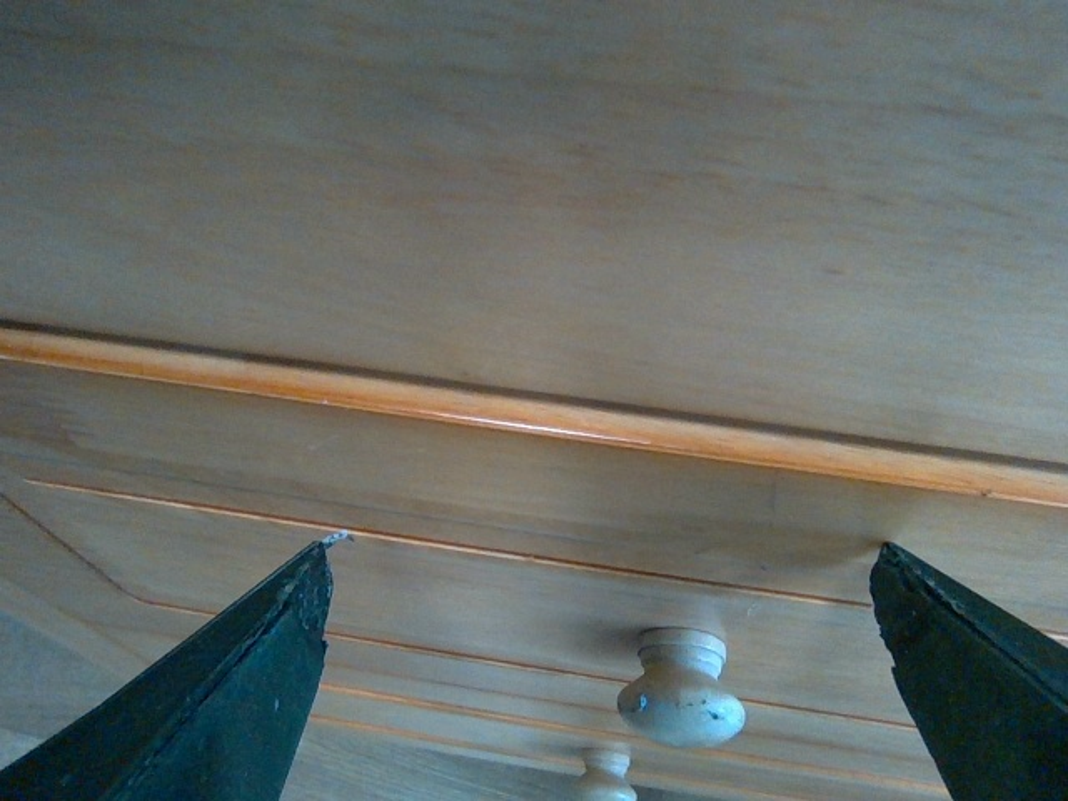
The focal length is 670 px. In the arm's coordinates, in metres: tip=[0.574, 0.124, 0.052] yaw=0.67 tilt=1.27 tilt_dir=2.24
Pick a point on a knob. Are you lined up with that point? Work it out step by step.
Knob: at (680, 691)
Spot straight below the gripper: (587, 557)
Offset right in the picture ≈ 0.020 m
Offset up in the picture ≈ -0.006 m
Picture right, in the arm's axes = (cos(yaw), sin(yaw)) = (cos(0.67), sin(0.67)) = (0.784, 0.621)
Picture up, in the arm's axes = (-sin(yaw), cos(yaw)) = (-0.621, 0.784)
Move = offset right · picture right + offset up · picture up = 0.020 · (0.784, 0.621) + (-0.006) · (-0.621, 0.784) = (0.019, 0.008) m
Goal = tip + move = (0.574, 0.124) + (0.019, 0.008) = (0.593, 0.132) m
Distance to move = √(0.019² + 0.008²) = 0.021 m
Lined up (within 0.02 m)? 0.021 ≥ 0.02, so no
